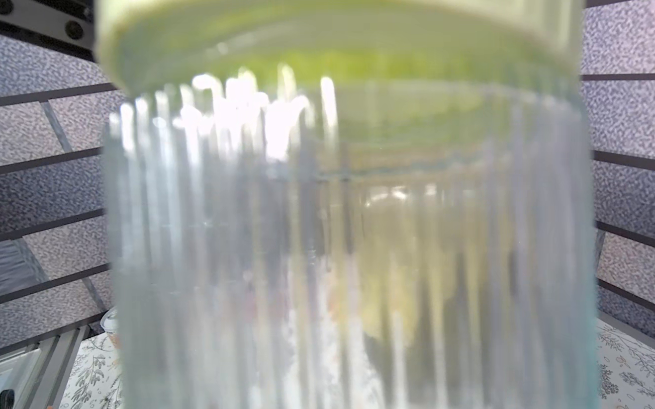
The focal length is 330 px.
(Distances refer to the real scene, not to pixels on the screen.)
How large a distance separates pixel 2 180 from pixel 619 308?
3.081 ft

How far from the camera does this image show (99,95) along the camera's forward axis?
0.578 m

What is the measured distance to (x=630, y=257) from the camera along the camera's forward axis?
41.4 centimetres

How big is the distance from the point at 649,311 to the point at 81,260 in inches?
35.55

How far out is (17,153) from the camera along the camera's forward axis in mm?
564

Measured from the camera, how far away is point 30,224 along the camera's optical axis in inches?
23.51

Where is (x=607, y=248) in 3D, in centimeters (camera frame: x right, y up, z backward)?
(41.2, -5.9, -44.1)

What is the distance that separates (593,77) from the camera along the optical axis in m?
0.420

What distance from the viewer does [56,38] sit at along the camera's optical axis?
0.124 metres

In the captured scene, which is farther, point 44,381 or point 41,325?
point 41,325

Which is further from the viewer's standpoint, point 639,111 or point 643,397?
point 639,111

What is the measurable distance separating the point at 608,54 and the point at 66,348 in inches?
36.56

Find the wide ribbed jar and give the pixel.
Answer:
(351, 297)

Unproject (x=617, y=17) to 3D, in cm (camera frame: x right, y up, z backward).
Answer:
(35.1, 21.1, -38.2)

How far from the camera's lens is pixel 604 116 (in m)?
0.417

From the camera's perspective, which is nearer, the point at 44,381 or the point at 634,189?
the point at 634,189

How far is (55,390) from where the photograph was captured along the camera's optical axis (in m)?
0.531

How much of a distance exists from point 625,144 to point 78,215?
0.833m
